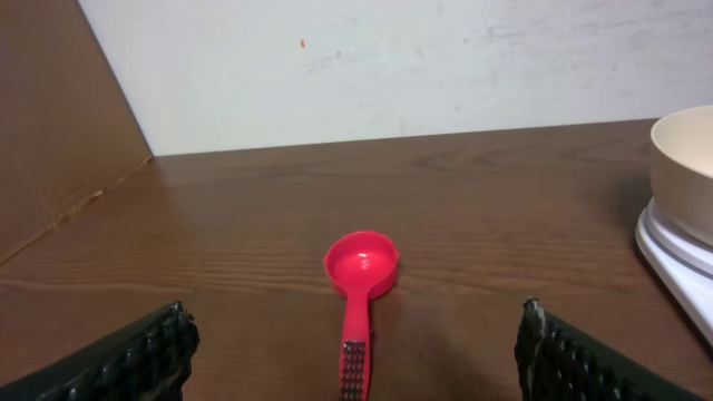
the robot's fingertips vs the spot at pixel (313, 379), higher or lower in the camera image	higher
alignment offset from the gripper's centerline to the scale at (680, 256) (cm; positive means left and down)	[-24.0, 8.3]
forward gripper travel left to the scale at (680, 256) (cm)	15.2
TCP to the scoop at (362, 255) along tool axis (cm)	22.2
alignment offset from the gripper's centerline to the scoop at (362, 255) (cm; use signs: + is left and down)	[-0.4, 13.0]
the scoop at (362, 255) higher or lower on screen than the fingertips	higher
